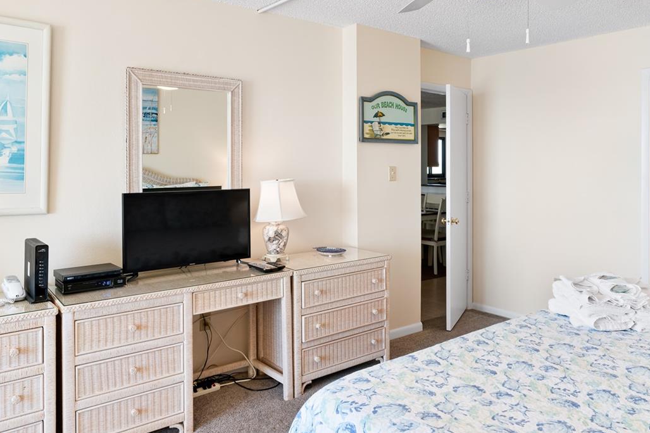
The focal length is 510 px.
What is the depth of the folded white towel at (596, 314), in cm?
232.0
